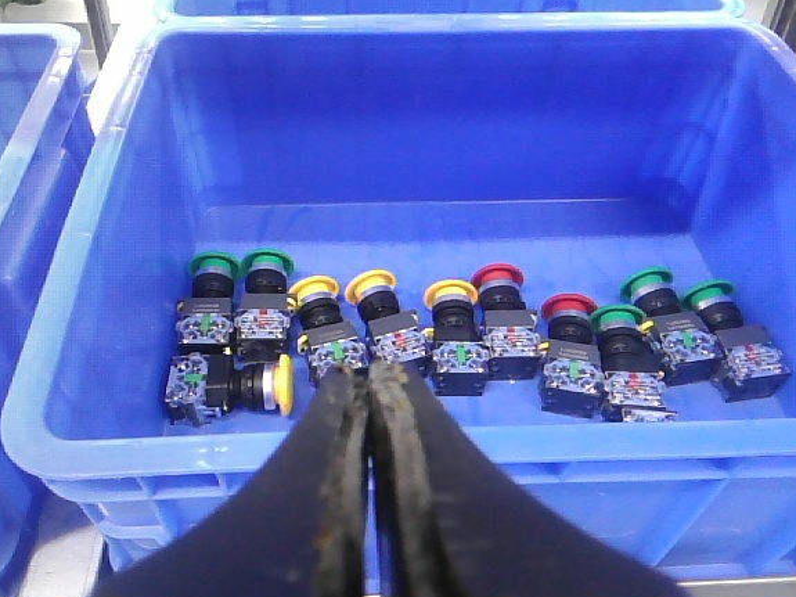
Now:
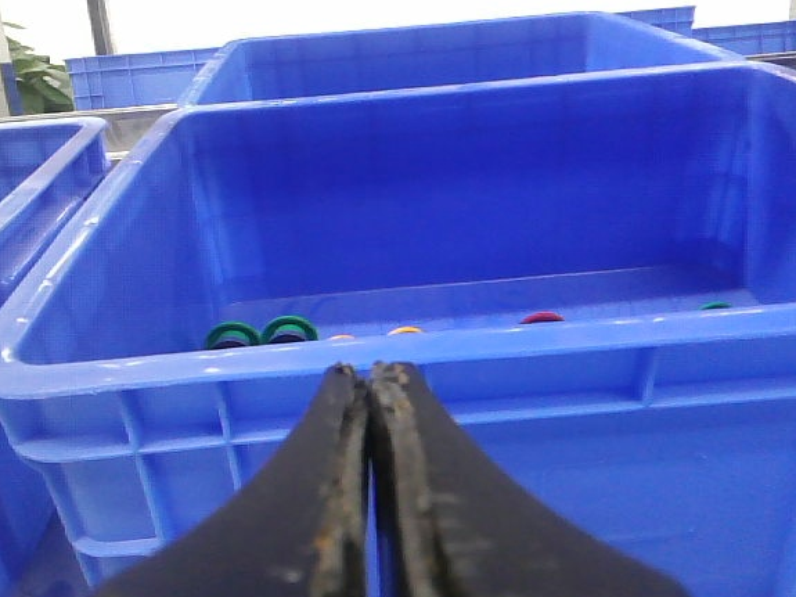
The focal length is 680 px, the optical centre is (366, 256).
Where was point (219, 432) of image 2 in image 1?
[217, 485]
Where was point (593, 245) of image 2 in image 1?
[560, 177]
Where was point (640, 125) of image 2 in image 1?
[626, 75]
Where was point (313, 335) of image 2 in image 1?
[290, 267]
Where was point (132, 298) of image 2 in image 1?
[126, 278]
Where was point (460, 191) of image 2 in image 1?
[441, 124]
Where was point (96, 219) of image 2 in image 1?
[92, 226]
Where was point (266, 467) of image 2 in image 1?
on the gripper
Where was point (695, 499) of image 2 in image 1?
[590, 516]
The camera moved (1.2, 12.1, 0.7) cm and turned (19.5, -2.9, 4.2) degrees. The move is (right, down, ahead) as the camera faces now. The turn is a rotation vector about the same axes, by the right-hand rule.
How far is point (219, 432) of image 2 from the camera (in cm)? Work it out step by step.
Match in image 1: (217, 485)
Lens distortion: small
Without the rotation = (217, 485) rotated by (-19.5, 2.9, -4.2) degrees = (256, 797)
Parallax in y = 797 - 432 = 365 px
Pixels from centre = 797 - 256 = 541 px
Depth = (focal length · move down - pixels from centre · move ahead) / parallax = (680 · 12.1 - 541 · 0.7) / 365 = (8228 - 378.7) / 365 = 7849.3 / 365 = 21.5 cm
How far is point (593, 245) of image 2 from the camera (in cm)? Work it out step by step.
Match in image 1: (560, 177)
Lens distortion: small
Without the rotation = (560, 177) rotated by (-19.5, 2.9, -4.2) degrees = (604, 396)
Parallax in y = 396 - 245 = 151 px
Pixels from centre = 396 - 256 = 140 px
Depth = (focal length · move down - pixels from centre · move ahead) / parallax = (680 · 12.1 - 140 · 0.7) / 151 = (8228 - 98) / 151 = 8130 / 151 = 53.8 cm
